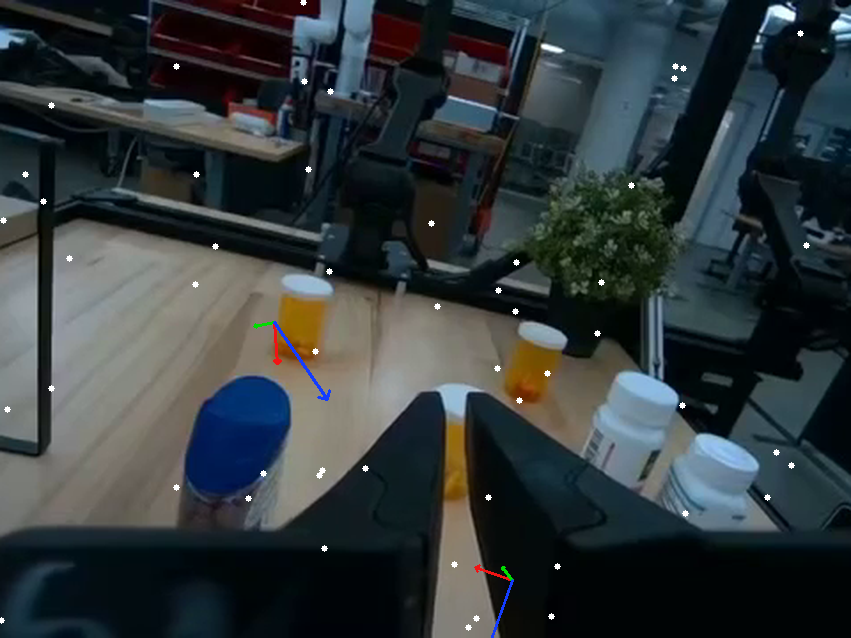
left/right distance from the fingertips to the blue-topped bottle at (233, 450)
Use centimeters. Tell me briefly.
8.8 centimeters left to line up with the blue-topped bottle at (233, 450).
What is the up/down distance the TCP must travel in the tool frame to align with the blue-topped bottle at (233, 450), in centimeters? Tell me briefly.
Should be 8.2 centimeters down.
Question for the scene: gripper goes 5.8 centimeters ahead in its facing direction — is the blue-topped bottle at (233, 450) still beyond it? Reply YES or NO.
YES
